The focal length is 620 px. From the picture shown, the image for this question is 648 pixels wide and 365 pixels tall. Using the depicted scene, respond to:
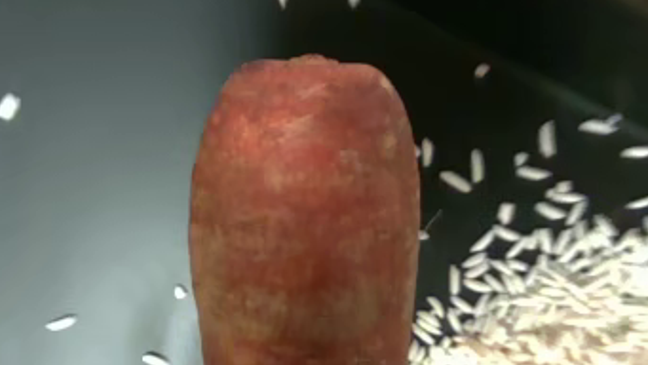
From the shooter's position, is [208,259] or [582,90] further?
[582,90]

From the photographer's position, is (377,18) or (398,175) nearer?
(398,175)

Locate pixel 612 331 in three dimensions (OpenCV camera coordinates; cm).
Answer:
(6.7, 3.5, 14.4)

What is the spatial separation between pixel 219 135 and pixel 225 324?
0.020 metres

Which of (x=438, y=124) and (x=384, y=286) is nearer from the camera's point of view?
(x=384, y=286)

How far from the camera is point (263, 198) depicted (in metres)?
0.060

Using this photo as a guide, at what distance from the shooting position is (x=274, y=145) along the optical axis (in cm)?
6.0

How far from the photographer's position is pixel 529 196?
140 millimetres

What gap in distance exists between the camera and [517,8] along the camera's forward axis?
0.134 metres

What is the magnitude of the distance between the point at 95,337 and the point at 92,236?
2.5 cm

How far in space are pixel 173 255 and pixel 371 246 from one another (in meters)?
0.089

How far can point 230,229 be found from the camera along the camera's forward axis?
0.062 meters

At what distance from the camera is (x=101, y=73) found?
13.6 cm

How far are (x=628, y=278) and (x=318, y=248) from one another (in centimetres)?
10.9

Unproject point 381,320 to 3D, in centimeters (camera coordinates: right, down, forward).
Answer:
(0.6, 1.5, 6.5)

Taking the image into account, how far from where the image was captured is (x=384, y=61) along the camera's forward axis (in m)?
0.136

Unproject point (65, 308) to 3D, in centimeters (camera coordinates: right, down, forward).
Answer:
(-6.2, 3.0, 14.3)

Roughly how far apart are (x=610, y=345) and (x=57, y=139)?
136 mm

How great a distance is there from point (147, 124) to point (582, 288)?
0.106 metres

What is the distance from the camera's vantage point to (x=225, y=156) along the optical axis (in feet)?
0.205

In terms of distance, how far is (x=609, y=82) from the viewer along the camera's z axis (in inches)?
5.38
